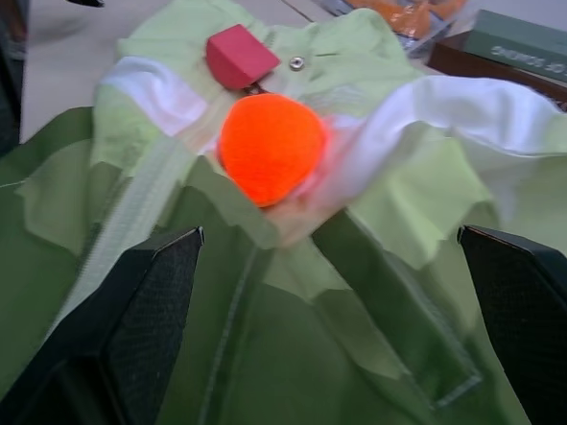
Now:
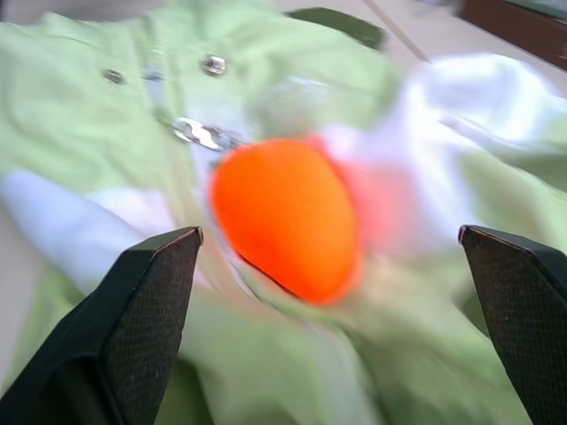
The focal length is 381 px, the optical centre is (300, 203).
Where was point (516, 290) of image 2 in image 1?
on the gripper
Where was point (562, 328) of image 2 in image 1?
on the gripper
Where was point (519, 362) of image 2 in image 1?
on the gripper
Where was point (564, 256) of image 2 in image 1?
on the gripper
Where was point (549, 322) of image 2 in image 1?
on the gripper
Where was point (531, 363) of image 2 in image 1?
on the gripper
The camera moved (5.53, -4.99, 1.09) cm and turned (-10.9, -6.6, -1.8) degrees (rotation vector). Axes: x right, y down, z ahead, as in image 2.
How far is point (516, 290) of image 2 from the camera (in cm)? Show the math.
Same point in image 1: it moves with the camera, so can't triangulate
Depth ≈ 7.8 cm
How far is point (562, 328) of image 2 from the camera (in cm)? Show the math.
Same point in image 1: it moves with the camera, so can't triangulate
Depth ≈ 6.4 cm
